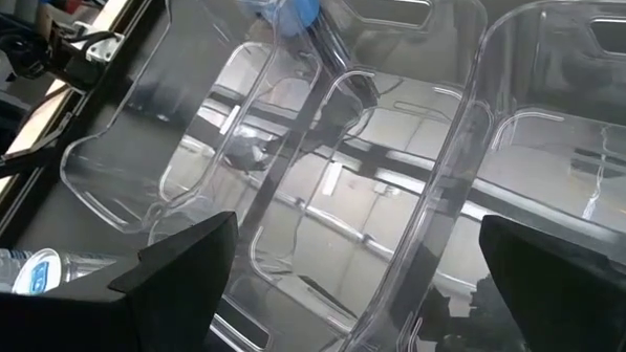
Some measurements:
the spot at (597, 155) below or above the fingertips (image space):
Above
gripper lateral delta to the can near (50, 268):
21.3 cm left
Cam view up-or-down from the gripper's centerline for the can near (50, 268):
Down
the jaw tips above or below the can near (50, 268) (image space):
Above
